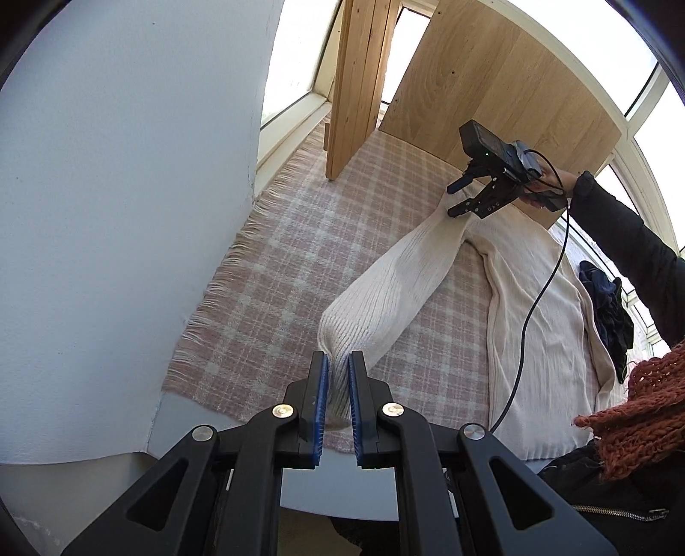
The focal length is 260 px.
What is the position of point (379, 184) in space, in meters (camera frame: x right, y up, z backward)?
(0.059, 0.145, -0.346)

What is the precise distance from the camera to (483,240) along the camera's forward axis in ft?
1.14

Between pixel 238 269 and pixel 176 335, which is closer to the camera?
pixel 176 335

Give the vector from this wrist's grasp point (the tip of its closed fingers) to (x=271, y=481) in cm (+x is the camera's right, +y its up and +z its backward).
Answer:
(-1.6, -1.3, 8.1)

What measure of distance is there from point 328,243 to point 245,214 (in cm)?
9.2

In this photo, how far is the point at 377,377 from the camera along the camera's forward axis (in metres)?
0.23

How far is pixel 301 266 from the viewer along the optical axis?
252mm

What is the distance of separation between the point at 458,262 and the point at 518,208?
1.124 feet

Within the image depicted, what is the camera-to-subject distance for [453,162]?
481mm

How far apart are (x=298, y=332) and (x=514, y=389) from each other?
275mm

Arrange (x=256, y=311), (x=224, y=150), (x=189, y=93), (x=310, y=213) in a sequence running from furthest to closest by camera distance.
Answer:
(x=310, y=213)
(x=256, y=311)
(x=224, y=150)
(x=189, y=93)

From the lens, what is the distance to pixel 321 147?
34.8 centimetres

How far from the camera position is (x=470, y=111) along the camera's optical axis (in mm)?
394

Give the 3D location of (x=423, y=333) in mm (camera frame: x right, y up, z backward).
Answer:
(90, -48, -262)

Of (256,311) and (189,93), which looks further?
(256,311)

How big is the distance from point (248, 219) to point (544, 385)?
1.511 ft

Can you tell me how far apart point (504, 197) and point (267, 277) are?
300 millimetres

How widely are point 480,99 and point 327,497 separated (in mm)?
661

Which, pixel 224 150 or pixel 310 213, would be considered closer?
pixel 224 150

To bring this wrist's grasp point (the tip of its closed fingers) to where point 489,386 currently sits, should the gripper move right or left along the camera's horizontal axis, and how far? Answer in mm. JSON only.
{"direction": "right", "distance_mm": 180}

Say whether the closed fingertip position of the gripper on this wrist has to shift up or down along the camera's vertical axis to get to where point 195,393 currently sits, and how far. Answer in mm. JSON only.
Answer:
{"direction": "down", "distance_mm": 50}

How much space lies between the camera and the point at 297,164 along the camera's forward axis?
1.037ft

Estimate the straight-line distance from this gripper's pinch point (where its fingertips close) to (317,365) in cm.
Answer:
2.8

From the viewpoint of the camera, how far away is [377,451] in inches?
2.52

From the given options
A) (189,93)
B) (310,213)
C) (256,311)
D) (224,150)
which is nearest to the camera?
(189,93)

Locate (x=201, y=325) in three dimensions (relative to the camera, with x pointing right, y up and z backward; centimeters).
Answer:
(-11.6, -3.2, -20.0)

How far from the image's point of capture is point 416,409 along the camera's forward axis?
0.22m
